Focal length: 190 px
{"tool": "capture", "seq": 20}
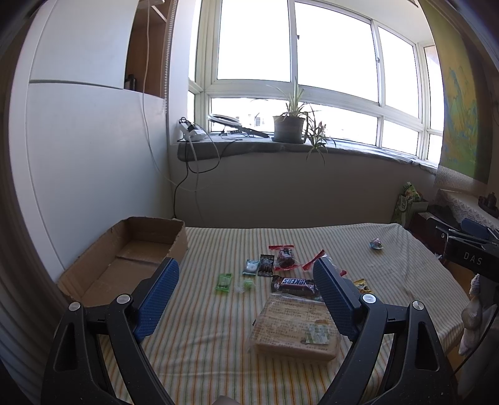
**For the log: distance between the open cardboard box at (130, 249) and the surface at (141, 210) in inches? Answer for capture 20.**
7.9 inches

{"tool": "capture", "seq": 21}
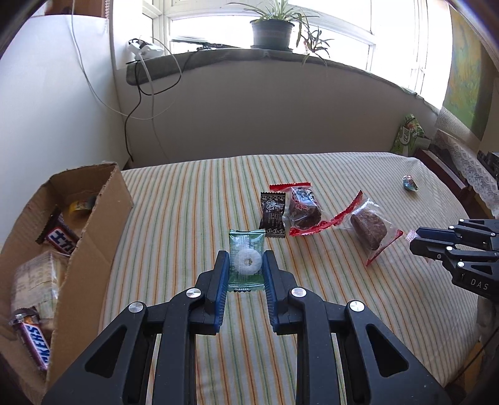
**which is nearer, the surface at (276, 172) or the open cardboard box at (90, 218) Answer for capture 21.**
the open cardboard box at (90, 218)

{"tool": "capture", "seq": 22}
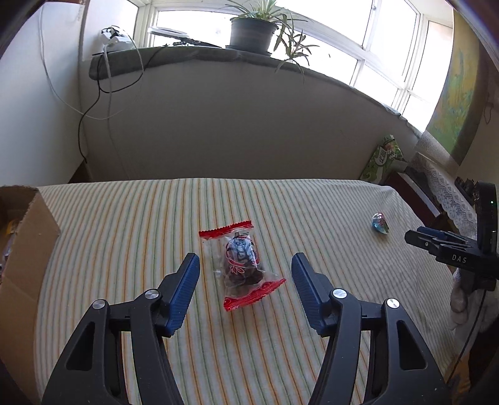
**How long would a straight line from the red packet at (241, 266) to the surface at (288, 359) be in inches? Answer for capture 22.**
3.7 inches

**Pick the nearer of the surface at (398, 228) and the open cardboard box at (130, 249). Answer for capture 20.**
the open cardboard box at (130, 249)

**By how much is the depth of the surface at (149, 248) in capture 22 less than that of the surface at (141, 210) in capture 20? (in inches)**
14.7 inches

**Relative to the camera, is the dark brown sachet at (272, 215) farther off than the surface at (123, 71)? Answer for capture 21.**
no

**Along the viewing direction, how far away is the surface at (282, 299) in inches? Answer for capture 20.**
9.2 inches

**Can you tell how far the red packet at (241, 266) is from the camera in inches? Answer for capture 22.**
5.9 inches

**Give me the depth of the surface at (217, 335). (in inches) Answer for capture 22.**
5.1 inches

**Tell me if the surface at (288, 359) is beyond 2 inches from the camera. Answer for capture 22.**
yes

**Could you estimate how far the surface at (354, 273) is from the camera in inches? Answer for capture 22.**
7.6 inches

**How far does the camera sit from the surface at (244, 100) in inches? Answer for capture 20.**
53.0 inches

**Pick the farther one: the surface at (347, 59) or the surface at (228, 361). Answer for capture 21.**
the surface at (347, 59)

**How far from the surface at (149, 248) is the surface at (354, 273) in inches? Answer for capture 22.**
9.0 inches

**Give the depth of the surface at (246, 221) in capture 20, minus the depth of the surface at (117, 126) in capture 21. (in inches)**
14.6 inches

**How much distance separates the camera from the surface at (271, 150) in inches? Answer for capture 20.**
29.1 inches

